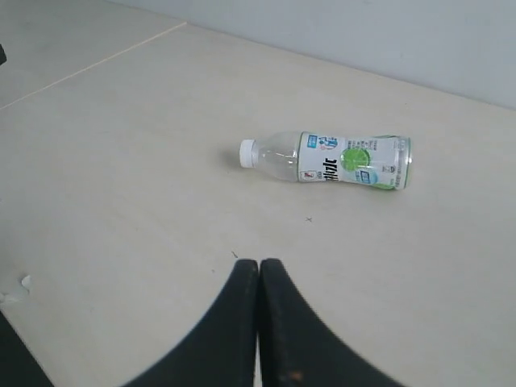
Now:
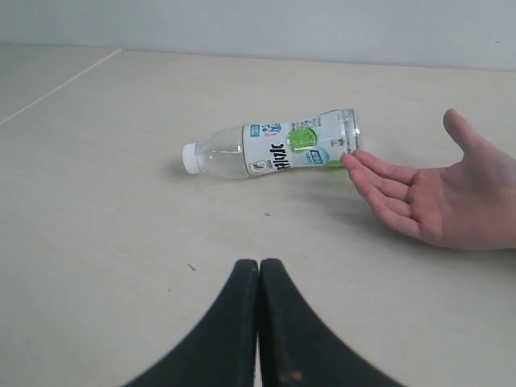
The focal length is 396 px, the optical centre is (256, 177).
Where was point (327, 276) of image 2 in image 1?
[358, 292]
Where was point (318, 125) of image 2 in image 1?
[374, 149]
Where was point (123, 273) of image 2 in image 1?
[173, 248]
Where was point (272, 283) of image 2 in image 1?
on the gripper
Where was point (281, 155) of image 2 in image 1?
[333, 169]
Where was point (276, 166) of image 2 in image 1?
[325, 178]
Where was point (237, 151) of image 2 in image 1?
[292, 156]
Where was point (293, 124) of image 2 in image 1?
[350, 142]
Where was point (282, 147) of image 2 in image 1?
[335, 162]
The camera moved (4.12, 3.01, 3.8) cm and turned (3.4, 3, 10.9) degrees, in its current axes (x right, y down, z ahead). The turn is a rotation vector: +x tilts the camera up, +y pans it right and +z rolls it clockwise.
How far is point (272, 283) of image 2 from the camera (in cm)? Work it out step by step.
Match in image 1: it moves with the camera, so can't triangulate
Depth ≈ 9.9 cm
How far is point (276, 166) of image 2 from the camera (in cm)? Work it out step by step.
Match in image 1: (325, 178)
Lens distortion: small
With the camera's turn undone = (325, 178) rotated by (-3.4, -3, -10.9) degrees = (305, 190)
Disparity in x = 305 − 276 = 29 px
Pixels from centre = 305 − 256 = 49 px
Depth = (focal length × move right − pixels from centre × move ahead) / disparity = (396 × 4.12 − 49 × 3.8) / 29 = (1631.52 − 186.2) / 29 = 1445.32 / 29 = 49.8 cm
